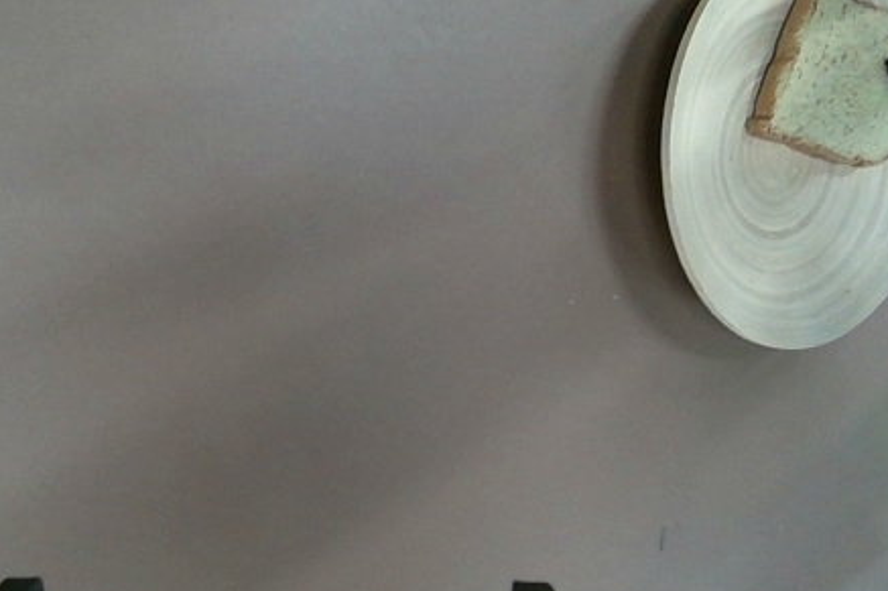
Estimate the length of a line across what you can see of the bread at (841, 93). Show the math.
True size ≈ 11.0 cm
Opposite edges: (817, 157), (874, 7)
Apparent size = sqrt((874 - 817)^2 + (157 - 7)^2) = 160 px
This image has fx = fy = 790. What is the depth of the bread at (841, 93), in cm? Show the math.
Depth = focal length * true size / apparent size = 790 * 11.0 / 160 = 54.3 cm
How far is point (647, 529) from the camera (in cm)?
60.3
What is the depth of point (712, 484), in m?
0.627
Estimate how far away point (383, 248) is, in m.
0.484
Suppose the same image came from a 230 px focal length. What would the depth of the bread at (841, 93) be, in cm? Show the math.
Depth = focal length * true size / apparent size = 230 * 11.0 / 160 = 15.8 cm
